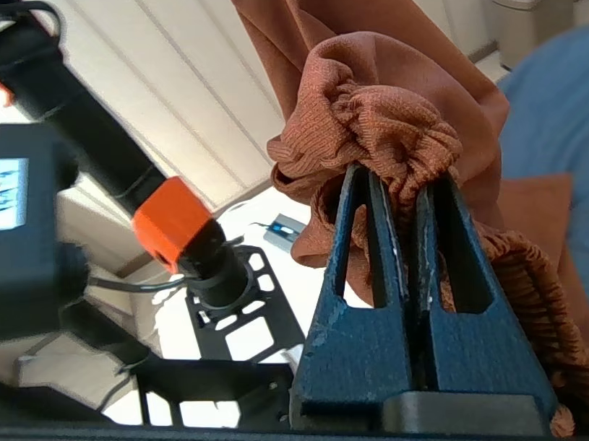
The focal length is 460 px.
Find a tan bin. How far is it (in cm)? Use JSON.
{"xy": [535, 17], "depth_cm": 140.2}
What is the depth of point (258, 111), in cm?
161.7
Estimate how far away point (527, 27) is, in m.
1.398
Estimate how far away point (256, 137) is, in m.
1.691
